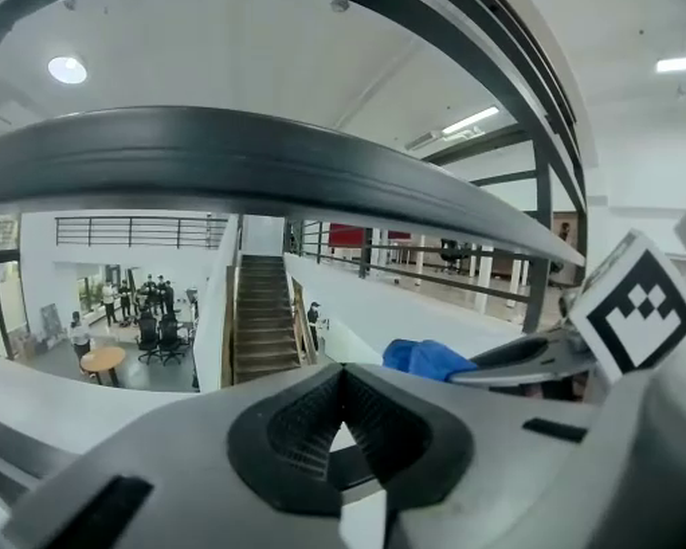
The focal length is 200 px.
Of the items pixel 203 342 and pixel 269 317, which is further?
pixel 269 317

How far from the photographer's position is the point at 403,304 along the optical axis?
1.296m

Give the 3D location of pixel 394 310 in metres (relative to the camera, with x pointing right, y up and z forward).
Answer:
(0.347, -0.249, 1.359)

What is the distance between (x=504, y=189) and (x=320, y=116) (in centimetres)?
468.1

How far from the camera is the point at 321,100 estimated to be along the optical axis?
11.721ft

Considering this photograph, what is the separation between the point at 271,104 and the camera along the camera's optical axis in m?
3.651

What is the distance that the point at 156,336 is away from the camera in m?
4.172

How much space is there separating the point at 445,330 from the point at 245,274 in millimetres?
5043

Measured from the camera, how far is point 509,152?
331.1cm

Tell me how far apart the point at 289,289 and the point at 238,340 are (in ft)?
5.937

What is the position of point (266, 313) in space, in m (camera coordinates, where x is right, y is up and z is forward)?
(-1.707, -0.884, 4.363)

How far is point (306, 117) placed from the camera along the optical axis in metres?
4.236

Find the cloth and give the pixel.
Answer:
(427, 357)

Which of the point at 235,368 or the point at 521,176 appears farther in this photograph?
the point at 235,368

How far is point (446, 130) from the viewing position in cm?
322.8

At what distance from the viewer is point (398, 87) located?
2867mm

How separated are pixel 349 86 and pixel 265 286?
192.34 inches
